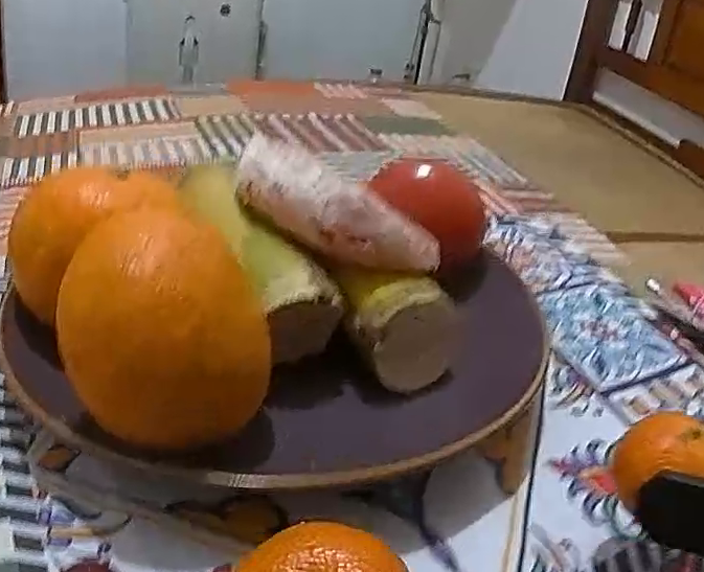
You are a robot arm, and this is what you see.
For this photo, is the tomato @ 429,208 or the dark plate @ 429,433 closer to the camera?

The dark plate.

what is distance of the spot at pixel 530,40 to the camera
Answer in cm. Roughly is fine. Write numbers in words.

One hundred eighty-six centimetres.

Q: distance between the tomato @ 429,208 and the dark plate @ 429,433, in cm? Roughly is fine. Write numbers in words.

Ten centimetres.

